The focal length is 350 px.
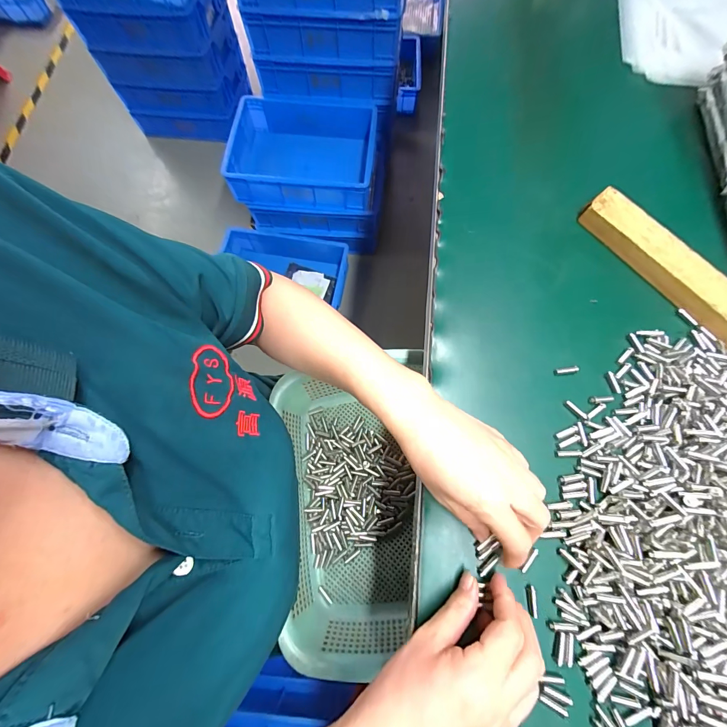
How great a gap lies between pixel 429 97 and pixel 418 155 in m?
0.26

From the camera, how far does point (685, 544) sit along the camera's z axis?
0.27m

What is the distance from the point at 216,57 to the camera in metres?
1.17

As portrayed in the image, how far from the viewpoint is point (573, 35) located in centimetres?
53.3

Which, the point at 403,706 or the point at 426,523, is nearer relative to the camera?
the point at 403,706

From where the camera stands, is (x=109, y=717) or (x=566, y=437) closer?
(x=109, y=717)

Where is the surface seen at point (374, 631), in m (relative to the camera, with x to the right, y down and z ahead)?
(0.011, 0.281, 0.367)

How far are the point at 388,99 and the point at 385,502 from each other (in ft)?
3.64

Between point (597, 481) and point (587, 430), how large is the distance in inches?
1.72

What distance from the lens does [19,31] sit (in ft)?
5.04

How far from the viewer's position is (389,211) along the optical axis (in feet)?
3.76

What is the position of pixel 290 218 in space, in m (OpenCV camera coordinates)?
(-0.226, -0.449, 1.084)

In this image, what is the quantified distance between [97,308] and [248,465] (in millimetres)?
125

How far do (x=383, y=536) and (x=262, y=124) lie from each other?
1207 mm

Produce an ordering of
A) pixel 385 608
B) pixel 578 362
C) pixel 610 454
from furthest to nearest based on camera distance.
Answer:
pixel 385 608
pixel 578 362
pixel 610 454

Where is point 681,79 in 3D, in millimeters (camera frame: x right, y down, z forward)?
(400, -357, 440)

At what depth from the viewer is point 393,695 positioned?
218 millimetres

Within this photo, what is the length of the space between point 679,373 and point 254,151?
1.17 metres

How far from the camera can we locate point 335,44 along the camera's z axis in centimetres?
90.5

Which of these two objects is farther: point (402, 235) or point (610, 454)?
point (402, 235)

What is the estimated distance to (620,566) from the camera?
27.1 cm

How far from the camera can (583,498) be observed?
0.29 metres

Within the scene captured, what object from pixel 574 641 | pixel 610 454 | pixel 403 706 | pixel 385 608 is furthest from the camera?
pixel 385 608
